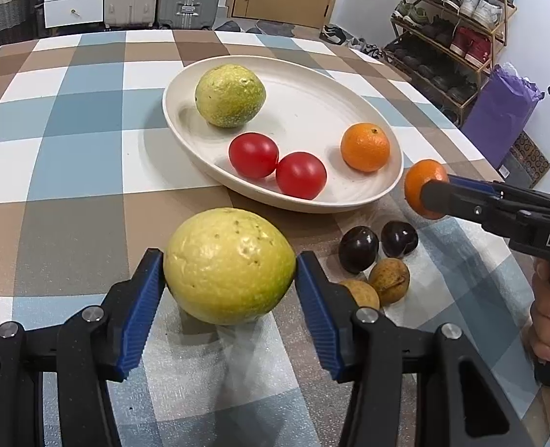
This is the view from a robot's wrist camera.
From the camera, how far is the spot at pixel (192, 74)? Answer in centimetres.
Looks like 25.9 centimetres.
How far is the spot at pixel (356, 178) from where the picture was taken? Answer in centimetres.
Roughly 26.0 centimetres from the viewpoint.
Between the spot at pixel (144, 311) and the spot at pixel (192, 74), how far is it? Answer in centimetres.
Around 24.8 centimetres.
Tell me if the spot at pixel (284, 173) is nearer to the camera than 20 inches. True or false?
true
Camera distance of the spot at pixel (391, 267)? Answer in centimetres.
It's roughly 18.0 centimetres from the lens.
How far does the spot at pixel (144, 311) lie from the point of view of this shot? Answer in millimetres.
87 millimetres or so.
